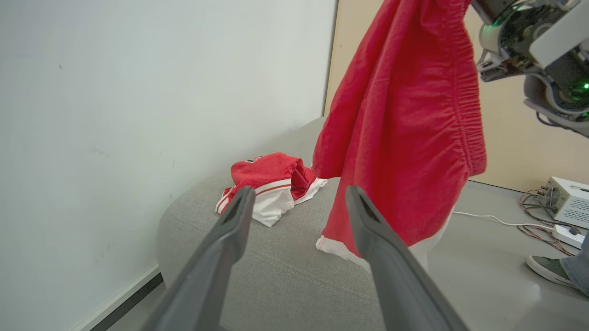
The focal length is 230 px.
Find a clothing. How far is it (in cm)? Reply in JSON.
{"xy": [285, 183], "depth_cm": 41.4}
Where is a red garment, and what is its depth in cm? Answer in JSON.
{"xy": [401, 144], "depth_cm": 20.3}
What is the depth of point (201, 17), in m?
0.582
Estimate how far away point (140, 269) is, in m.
0.607
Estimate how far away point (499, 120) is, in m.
1.247
